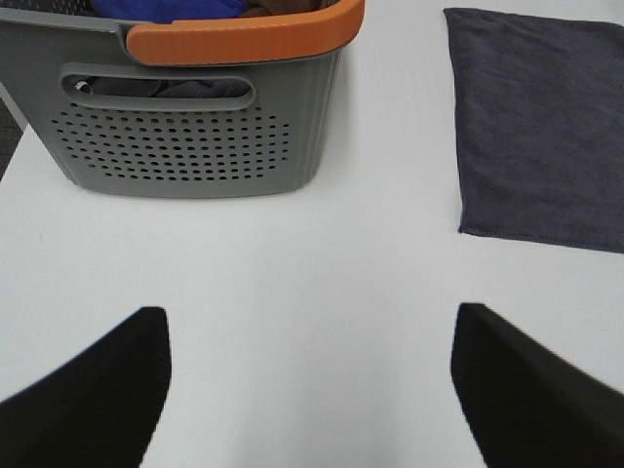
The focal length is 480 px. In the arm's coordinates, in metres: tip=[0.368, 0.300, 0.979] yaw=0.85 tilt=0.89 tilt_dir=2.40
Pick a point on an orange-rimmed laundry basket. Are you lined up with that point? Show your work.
Orange-rimmed laundry basket: pixel (252, 143)
Spot straight below the gripper: (288, 438)
Offset right in the image ≈ -0.035 m
Offset up in the image ≈ 0.197 m
Image right, in the arm's axes = (cos(yaw), sin(yaw)) = (cos(0.85), sin(0.85)) = (0.660, 0.751)
Image up, in the arm's axes = (-sin(yaw), cos(yaw)) = (-0.751, 0.660)
Move = offset right × image right + offset up × image up = -0.035 × (0.660, 0.751) + 0.197 × (-0.751, 0.660) = (-0.171, 0.104) m
New position = tip + move = (0.368, 0.300) + (-0.171, 0.104) = (0.197, 0.404) m
Length of the move = √((-0.171)² + 0.104²) = 0.200 m
Lined up (within 0.02 m)? 0.200 ≥ 0.02, so no
